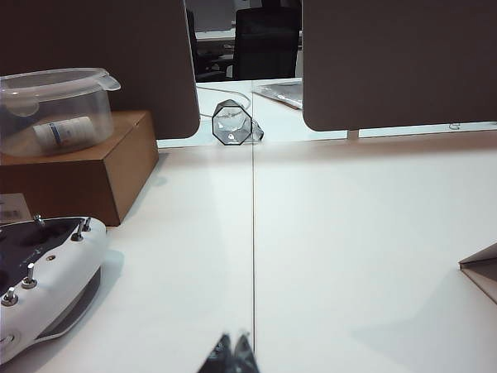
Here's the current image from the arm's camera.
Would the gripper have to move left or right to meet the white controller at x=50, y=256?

left

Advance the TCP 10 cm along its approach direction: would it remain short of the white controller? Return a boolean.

True

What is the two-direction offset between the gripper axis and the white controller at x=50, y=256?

Left: 18.3 cm; down: 12.2 cm

